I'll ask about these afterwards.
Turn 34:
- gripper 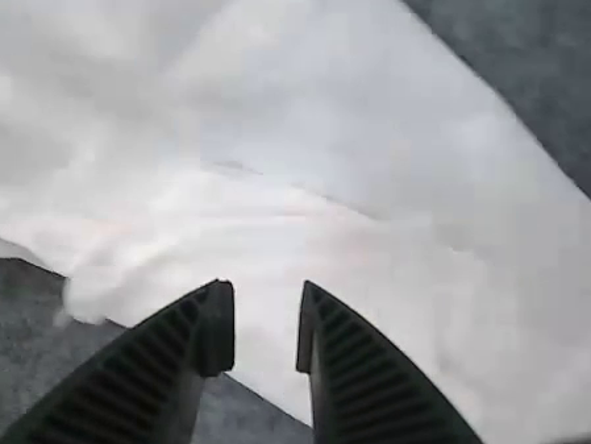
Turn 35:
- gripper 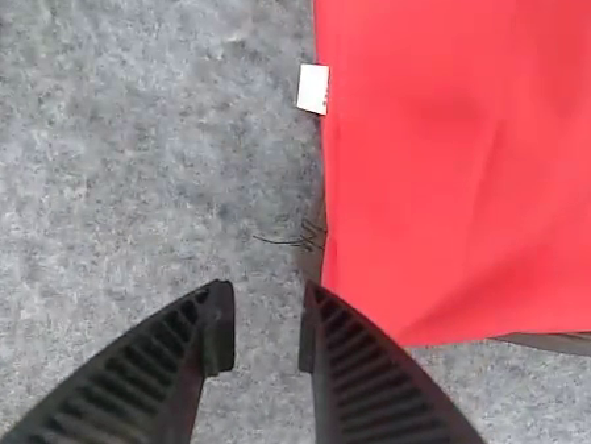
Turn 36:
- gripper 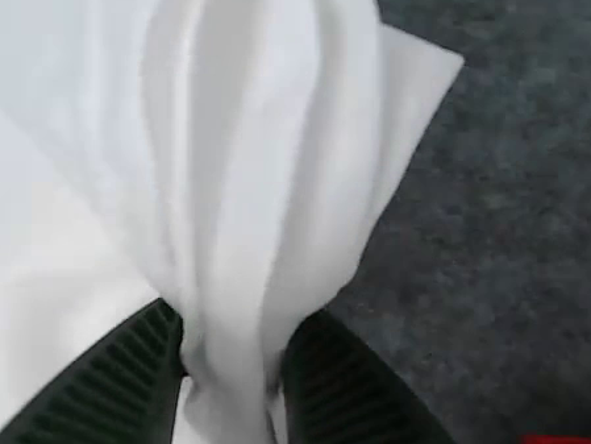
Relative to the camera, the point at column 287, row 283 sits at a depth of 0.13 meters.
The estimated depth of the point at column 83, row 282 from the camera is 0.16 meters.
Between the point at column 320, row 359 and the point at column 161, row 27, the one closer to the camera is the point at column 320, row 359.
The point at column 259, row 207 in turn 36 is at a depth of 0.13 meters.
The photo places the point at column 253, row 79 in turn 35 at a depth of 0.21 meters.
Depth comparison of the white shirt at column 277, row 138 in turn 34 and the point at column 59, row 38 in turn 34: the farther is the white shirt at column 277, row 138 in turn 34.
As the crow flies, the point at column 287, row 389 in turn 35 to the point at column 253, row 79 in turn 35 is 0.13 meters.
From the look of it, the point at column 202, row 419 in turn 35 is 0.25 meters from the camera.
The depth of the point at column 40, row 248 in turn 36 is 0.16 meters.
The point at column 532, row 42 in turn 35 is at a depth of 0.17 meters.
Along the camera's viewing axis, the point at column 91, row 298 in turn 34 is 0.19 meters out.
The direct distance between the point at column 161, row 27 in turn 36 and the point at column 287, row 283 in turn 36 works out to 0.06 meters.
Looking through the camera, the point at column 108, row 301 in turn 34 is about 0.19 meters away.
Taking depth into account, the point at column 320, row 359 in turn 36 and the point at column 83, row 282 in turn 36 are 0.08 meters apart.
